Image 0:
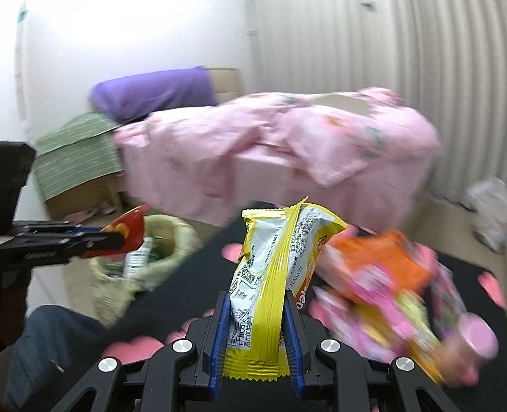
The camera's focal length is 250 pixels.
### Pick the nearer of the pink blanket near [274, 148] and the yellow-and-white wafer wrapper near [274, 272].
The yellow-and-white wafer wrapper

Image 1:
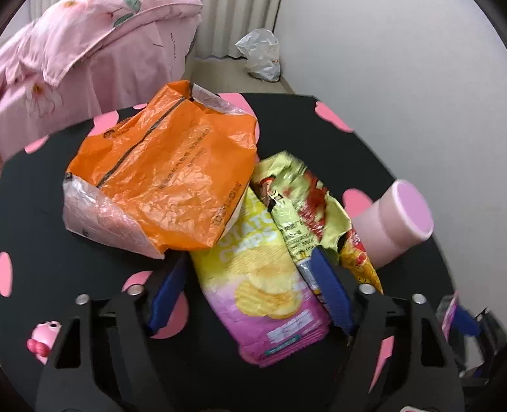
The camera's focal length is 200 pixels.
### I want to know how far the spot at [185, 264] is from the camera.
Approx. 3.9 inches

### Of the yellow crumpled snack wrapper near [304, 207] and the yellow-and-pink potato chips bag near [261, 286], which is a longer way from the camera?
The yellow crumpled snack wrapper

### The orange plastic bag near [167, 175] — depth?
Approx. 4.3 inches

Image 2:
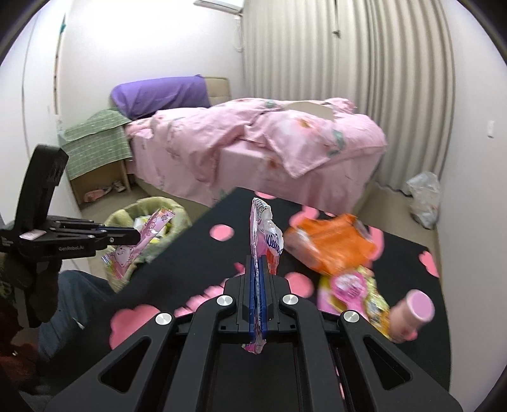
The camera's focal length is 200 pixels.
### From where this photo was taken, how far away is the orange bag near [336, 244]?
Approx. 11.6 inches

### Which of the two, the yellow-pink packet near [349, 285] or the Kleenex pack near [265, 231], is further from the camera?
The yellow-pink packet

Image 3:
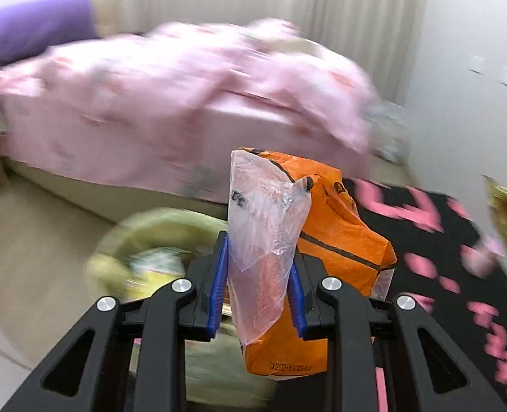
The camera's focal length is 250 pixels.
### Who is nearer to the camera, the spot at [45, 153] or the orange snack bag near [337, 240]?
The orange snack bag near [337, 240]

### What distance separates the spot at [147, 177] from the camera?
Approx. 26.7 inches

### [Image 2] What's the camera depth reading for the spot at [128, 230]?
Approx. 7.6 inches

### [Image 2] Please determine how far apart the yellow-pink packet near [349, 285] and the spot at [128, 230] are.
Approx. 11.0 inches

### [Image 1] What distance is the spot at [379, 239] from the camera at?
Approx. 4.8 inches

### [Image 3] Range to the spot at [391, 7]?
Approx. 53.7 inches

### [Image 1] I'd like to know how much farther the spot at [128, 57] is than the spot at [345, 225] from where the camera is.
Approx. 3.0 inches

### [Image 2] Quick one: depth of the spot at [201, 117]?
Approx. 26.3 inches

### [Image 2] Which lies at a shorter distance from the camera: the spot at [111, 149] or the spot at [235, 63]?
The spot at [111, 149]

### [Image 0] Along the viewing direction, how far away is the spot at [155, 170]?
Approx. 45.9 inches

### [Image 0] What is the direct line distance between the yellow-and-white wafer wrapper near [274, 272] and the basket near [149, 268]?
Approx. 12.1 inches

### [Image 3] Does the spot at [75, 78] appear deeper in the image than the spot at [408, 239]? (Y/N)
Y

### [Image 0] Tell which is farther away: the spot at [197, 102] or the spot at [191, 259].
The spot at [197, 102]

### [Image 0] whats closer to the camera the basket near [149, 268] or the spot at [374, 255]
The spot at [374, 255]

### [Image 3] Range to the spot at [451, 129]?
Approx. 40.9 inches

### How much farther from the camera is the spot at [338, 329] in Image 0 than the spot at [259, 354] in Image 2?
1.6 inches

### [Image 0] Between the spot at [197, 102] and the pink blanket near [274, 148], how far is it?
Approx. 72.0 inches

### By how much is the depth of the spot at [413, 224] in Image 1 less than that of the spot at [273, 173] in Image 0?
20.1 inches

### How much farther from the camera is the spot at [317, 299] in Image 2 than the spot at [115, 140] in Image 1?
5.5 inches

